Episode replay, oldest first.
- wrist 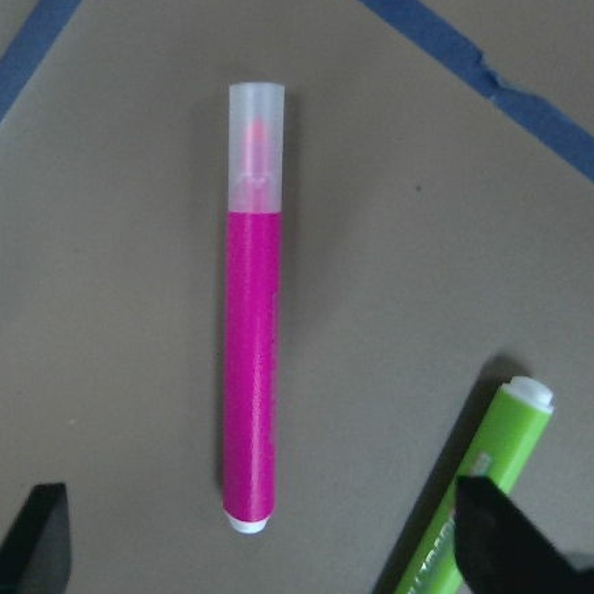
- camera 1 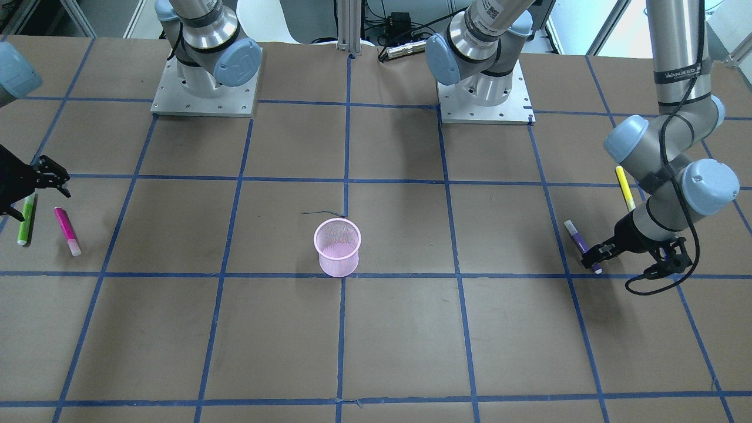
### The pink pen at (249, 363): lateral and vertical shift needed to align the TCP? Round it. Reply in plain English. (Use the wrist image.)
Centering the claw on the pink pen at (249, 363) means moving it 0 inches to the left and 1 inch up.

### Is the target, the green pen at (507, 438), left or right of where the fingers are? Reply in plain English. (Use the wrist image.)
Compared with the jaws, the green pen at (507, 438) is off to the right.

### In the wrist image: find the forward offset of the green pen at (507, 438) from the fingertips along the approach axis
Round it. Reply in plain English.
For the fingertips to be even with the green pen at (507, 438), the arm must advance 1 inch.

